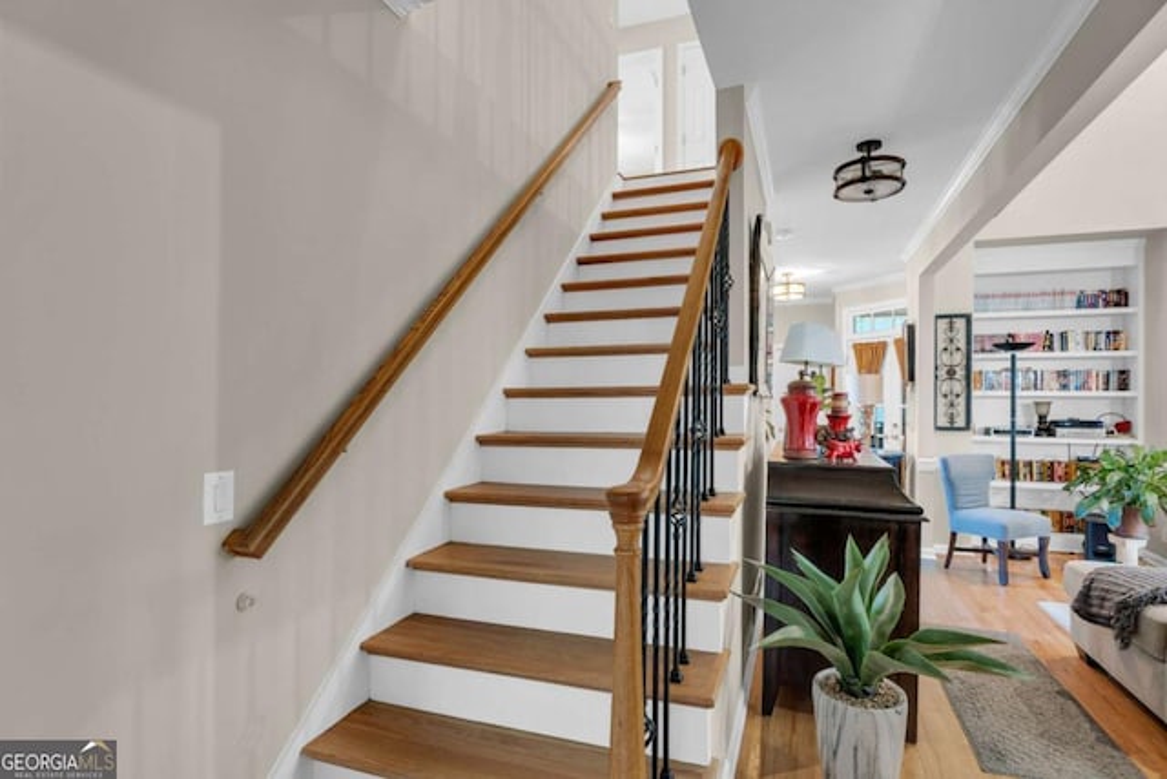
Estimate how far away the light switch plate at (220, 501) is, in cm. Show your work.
Edge pixels: (218, 471), (217, 525)
Actual span: about 12.7 cm
Span in the image = sqrt((218 - 217)^2 + (525 - 471)^2) = 54 px
Focal length: about 640 px
Depth = focal length * actual span / span in the image = 640 * 12.7 / 54 = 150.5 cm
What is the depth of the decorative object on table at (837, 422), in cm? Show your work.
Edge pixels: (835, 391), (852, 461)
Actual span: about 39.4 cm
Span in the image = sqrt((852 - 835)^2 + (461 - 391)^2) = 72 px
Depth = focal length * actual span / span in the image = 640 * 39.4 / 72 = 350.2 cm
